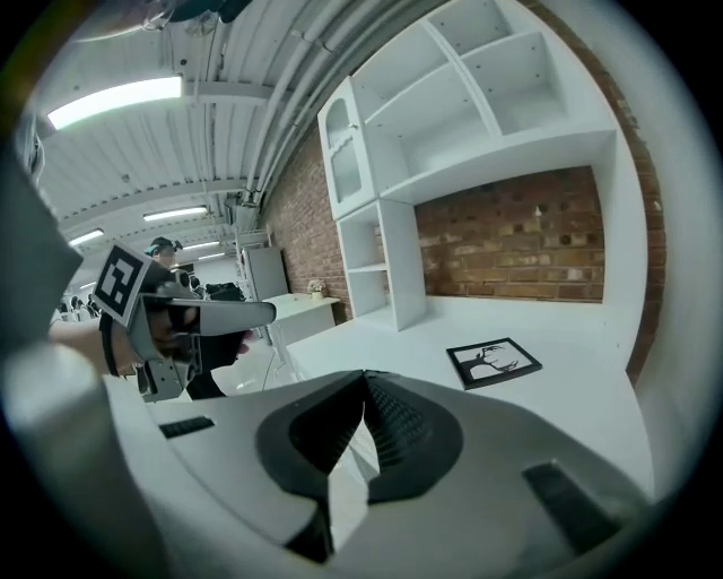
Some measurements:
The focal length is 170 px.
What's the 3D distance point (263,231) to point (407,299)?
Answer:
141.9 inches
Checking: how far is point (333,223) from my camera right now?
Answer:
54.0 inches
Which one is closer up, point (263,231) or point (337,354)?
Answer:
point (337,354)
Report the point-to-point distance between point (302,239) and point (419,339).
Answer:
71.5 inches
Is point (302,239) less than 130 inches out from the lens? True or false?
Answer:
true
